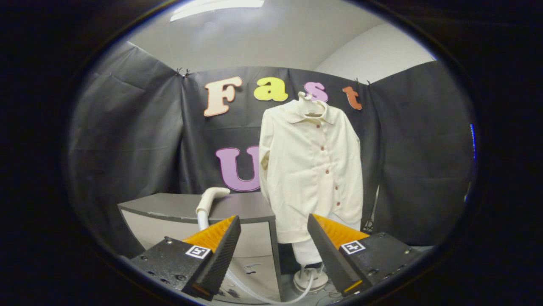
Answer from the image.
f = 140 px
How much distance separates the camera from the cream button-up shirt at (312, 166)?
About 492 mm.
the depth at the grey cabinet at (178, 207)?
The grey cabinet at (178, 207) sits about 339 mm away.
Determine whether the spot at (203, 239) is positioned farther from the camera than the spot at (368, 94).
No.
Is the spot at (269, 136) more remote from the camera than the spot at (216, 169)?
No.
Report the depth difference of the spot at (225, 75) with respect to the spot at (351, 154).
It's 272 mm farther away.
